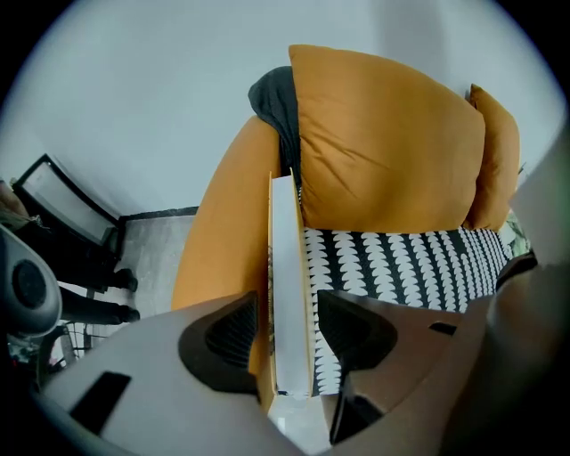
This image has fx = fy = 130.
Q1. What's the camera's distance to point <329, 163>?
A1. ~21.2cm

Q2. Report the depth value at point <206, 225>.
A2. ~13.4cm

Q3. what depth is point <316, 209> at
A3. ~26.6cm

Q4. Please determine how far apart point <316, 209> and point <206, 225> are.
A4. ~20.1cm

